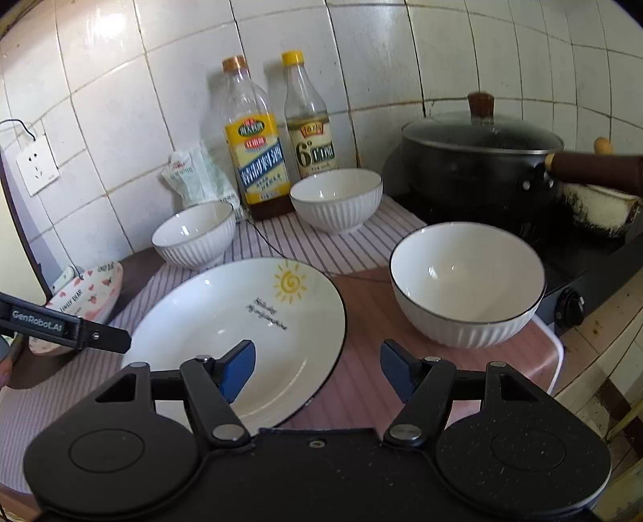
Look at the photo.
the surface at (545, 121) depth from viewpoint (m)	0.55
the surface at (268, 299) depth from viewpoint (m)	0.28
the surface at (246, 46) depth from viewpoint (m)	0.35
